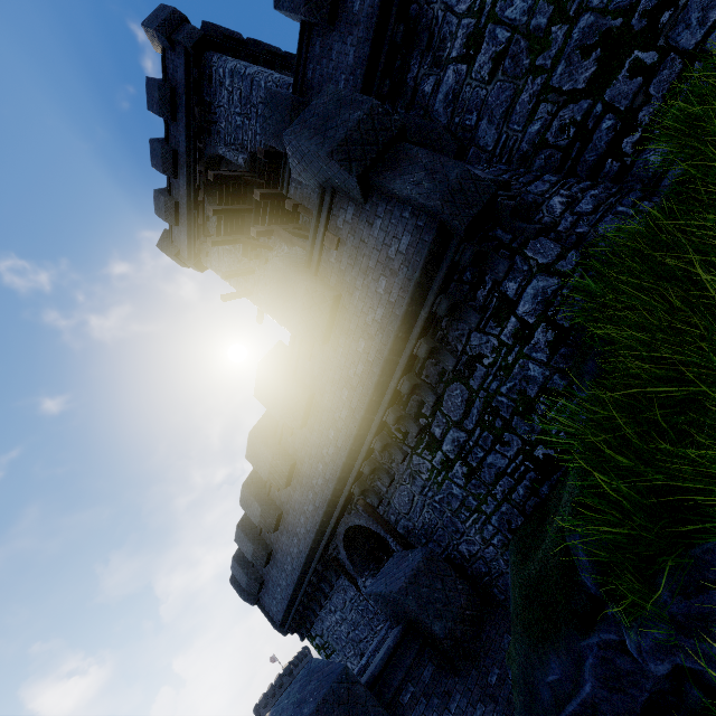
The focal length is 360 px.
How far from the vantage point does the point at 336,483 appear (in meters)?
10.2

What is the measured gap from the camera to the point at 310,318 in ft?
26.4

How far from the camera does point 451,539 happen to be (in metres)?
8.73

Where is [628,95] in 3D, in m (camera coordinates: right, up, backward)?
(4.80, 4.66, -6.36)

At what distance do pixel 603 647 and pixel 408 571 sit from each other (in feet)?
16.7

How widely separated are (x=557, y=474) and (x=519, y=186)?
5.53m

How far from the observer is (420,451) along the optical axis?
845 cm

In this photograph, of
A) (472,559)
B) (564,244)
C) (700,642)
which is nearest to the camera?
(700,642)

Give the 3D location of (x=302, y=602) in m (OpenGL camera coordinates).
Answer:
(-2.36, -10.43, -15.27)

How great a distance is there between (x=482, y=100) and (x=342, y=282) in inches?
197

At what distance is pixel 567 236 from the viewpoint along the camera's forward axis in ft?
21.0

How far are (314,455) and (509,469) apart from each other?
18.0ft

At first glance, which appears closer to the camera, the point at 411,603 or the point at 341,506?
the point at 411,603

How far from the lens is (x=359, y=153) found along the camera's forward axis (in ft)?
20.1

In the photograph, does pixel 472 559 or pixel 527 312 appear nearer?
pixel 527 312

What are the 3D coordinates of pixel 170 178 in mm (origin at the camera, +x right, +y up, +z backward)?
(-9994, 9577, -19094)

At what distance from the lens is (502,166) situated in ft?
25.0

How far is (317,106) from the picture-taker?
21.5 ft

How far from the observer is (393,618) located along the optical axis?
7.94 m

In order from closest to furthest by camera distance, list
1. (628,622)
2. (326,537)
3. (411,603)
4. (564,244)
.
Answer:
1. (628,622)
2. (564,244)
3. (411,603)
4. (326,537)

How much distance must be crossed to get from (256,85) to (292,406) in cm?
1285

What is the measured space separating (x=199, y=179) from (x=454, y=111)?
14.7 meters

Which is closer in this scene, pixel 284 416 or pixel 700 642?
pixel 700 642
